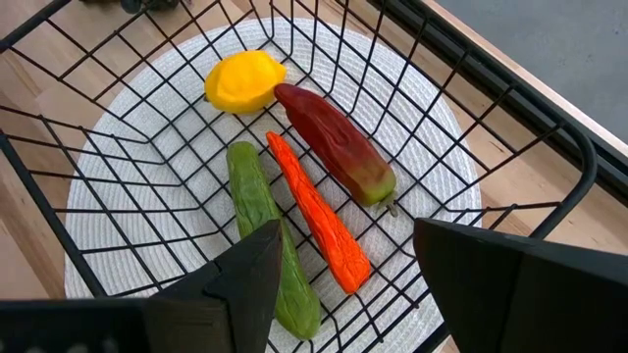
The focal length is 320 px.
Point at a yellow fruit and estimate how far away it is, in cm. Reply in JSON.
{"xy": [242, 78], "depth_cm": 26.5}
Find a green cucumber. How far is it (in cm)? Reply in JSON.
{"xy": [297, 308], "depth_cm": 22.2}
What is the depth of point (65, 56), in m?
0.345
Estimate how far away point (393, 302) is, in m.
0.256
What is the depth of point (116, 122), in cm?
31.6
